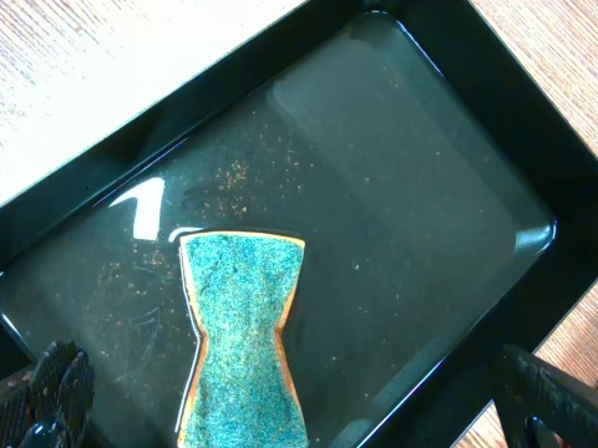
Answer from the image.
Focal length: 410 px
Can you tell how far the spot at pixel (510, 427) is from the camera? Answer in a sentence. The distance from the camera to the spot at pixel (510, 427) is 8.9 cm.
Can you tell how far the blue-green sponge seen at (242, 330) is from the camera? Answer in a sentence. The distance from the camera to the blue-green sponge seen at (242, 330) is 15.8 cm.
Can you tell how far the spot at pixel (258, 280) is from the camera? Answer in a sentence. The distance from the camera to the spot at pixel (258, 280) is 15.9 cm.
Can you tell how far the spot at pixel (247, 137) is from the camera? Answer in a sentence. The distance from the camera to the spot at pixel (247, 137) is 20.8 cm.
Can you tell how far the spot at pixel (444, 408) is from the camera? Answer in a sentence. The distance from the camera to the spot at pixel (444, 408) is 18.0 cm.
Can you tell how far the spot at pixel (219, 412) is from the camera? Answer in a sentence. The distance from the camera to the spot at pixel (219, 412) is 16.0 cm.
